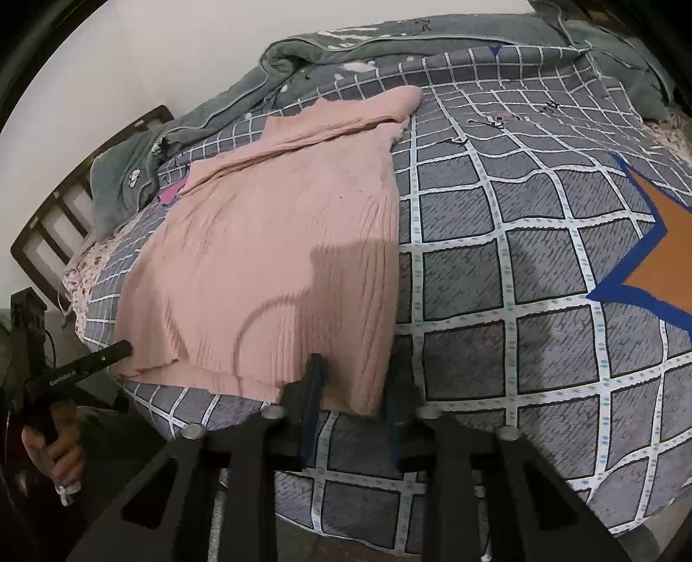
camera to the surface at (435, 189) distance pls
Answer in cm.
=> The depth is 13.9 cm.
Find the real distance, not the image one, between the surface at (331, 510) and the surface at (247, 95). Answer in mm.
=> I get 710 mm.
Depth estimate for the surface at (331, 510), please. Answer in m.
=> It's roughly 0.094 m from the lens.
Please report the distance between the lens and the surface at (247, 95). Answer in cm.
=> Roughly 45.6 cm from the viewpoint.
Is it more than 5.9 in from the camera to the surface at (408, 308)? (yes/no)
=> no
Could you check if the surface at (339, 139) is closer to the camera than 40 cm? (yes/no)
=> yes
